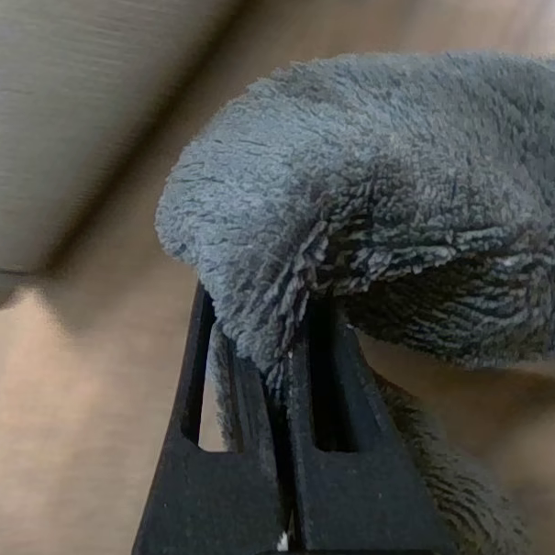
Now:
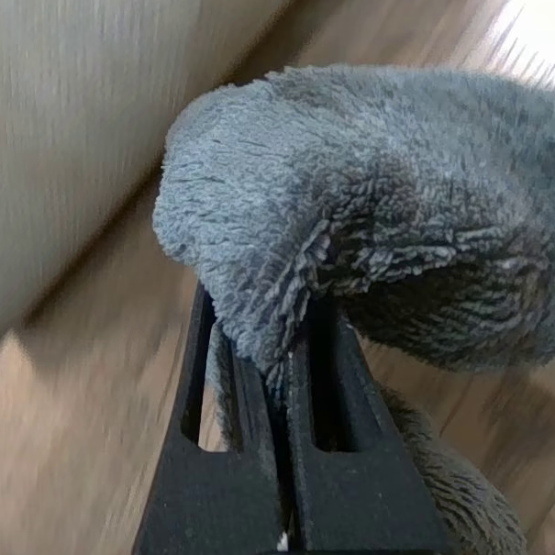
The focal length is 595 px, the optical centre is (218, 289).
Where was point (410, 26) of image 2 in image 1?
out of view
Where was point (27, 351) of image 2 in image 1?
[49, 309]
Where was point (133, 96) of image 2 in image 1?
out of view
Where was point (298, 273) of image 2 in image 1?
moved
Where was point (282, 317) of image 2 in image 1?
moved
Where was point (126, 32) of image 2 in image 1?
out of view
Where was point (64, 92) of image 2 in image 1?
out of view
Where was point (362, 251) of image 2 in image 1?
on the gripper
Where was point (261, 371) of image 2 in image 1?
on the gripper
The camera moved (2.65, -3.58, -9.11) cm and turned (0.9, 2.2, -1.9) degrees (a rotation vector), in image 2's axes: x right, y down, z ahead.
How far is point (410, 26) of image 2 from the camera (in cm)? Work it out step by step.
In image 1: out of view, so can't triangulate
Depth ≈ 27.8 cm
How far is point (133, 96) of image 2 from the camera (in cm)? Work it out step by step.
In image 1: out of view, so can't triangulate
Depth ≈ 25.9 cm
